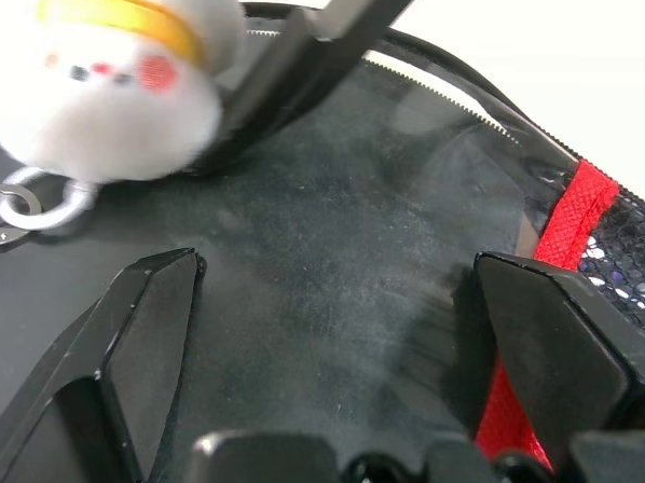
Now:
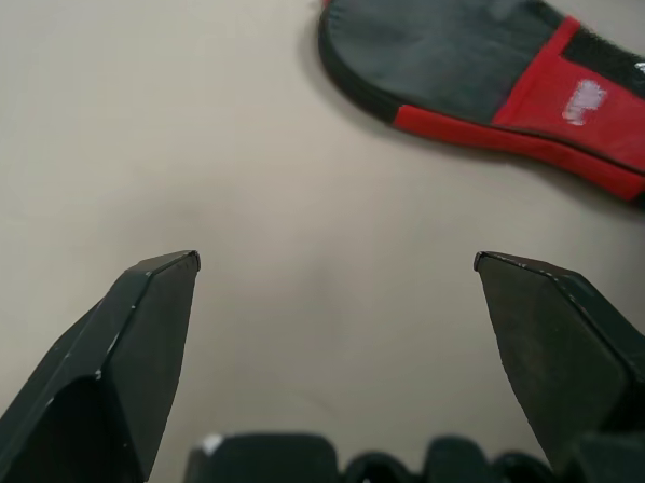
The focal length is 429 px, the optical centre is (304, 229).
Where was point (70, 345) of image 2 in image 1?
on the gripper
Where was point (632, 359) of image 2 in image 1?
on the gripper
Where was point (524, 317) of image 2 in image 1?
on the gripper
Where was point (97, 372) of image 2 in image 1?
on the gripper
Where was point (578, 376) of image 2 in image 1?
on the gripper
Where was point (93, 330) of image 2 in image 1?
on the gripper
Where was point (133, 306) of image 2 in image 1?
on the gripper
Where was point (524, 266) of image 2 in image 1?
on the gripper
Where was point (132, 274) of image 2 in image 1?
on the gripper
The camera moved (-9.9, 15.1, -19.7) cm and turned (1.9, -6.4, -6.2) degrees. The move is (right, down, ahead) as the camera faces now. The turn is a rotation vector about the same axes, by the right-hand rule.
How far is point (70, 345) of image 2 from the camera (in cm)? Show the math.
Same point in image 1: it moves with the camera, so can't triangulate
Depth ≈ 6.2 cm
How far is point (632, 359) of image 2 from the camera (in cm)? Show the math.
Same point in image 1: it moves with the camera, so can't triangulate
Depth ≈ 6.0 cm
